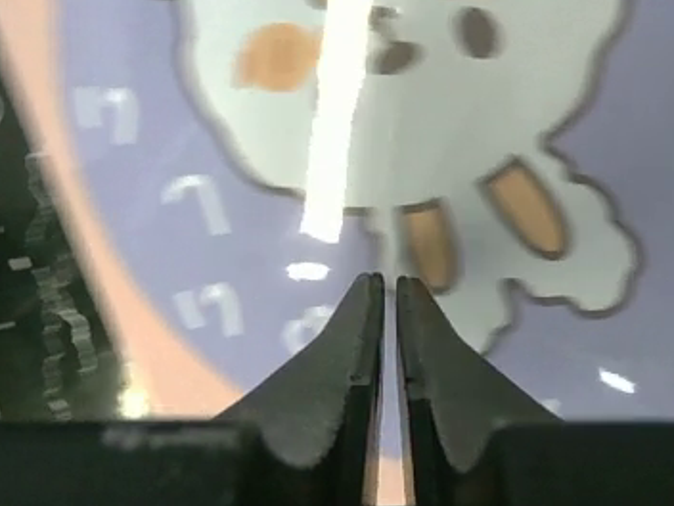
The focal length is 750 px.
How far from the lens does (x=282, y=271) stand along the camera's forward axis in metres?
0.162

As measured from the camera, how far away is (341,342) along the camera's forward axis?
108mm

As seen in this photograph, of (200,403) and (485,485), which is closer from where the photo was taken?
(485,485)

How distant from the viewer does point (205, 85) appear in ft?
0.509

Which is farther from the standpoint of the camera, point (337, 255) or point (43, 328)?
point (43, 328)

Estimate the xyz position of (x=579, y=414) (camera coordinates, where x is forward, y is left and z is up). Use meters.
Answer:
(0.151, -0.049, -0.033)

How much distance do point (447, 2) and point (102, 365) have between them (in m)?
0.208

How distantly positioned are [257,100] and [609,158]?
0.228 ft

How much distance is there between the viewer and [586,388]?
5.79 inches

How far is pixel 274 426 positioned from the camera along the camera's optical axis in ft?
0.259

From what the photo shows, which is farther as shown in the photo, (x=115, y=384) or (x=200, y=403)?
(x=115, y=384)

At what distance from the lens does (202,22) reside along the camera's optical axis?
151 mm

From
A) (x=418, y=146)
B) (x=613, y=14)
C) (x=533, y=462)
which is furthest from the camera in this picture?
(x=418, y=146)

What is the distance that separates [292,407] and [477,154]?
0.233 feet

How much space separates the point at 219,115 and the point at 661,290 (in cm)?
9.4

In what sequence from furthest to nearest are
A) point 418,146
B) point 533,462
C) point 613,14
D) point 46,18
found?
1. point 46,18
2. point 418,146
3. point 613,14
4. point 533,462

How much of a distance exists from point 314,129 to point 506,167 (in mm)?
39

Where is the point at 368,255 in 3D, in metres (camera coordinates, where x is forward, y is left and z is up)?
(0.155, -0.007, 0.000)

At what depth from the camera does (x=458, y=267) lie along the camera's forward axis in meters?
0.149

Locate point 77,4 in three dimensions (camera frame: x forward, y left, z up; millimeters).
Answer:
(162, 56, 53)

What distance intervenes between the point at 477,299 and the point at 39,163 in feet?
0.589

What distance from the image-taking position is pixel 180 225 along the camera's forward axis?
168 millimetres

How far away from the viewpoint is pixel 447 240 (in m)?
0.148
